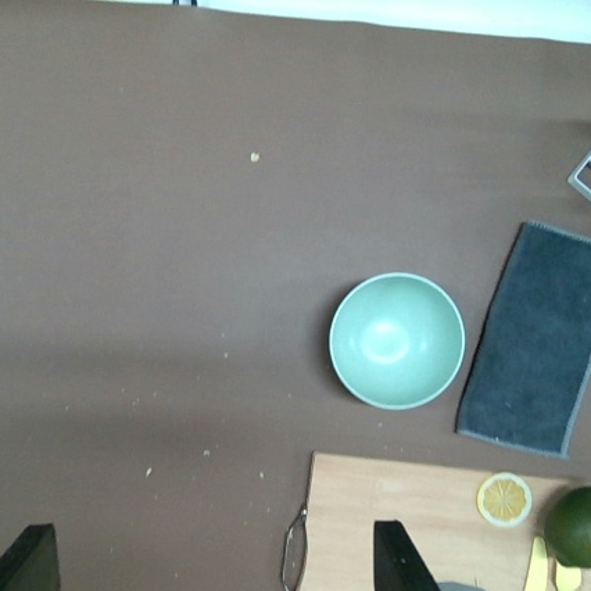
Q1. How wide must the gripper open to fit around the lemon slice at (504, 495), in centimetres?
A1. 5.7

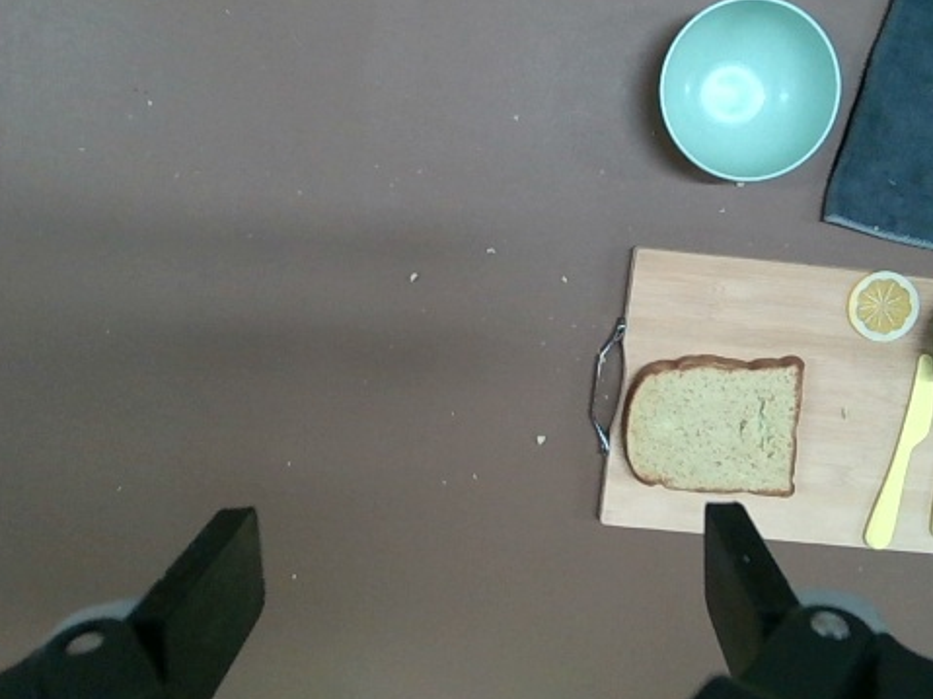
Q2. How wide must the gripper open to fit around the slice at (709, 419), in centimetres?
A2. 13.7

